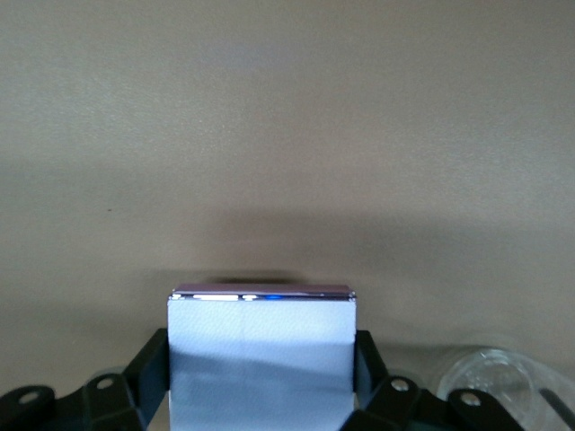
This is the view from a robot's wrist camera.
From this vantage point, how far off is the spot at column 223, row 250 in millimeters?
170 millimetres

Work out which of the spot at column 243, row 286 and the spot at column 451, row 146 is closer to the camera.
the spot at column 243, row 286

Guess how far the spot at column 160, row 231 is from the lens. Measure in millimeters.
167 millimetres

Could you estimate how much farther the spot at column 474, row 171 is from the camera than the spot at column 291, row 333 in millimeters?
39 millimetres

What's the depth of the spot at column 106, row 29 in this frame in millimeters?
155 millimetres

how far the spot at column 451, row 146 from the spot at column 291, row 333
Measure in millimeters.
118 millimetres

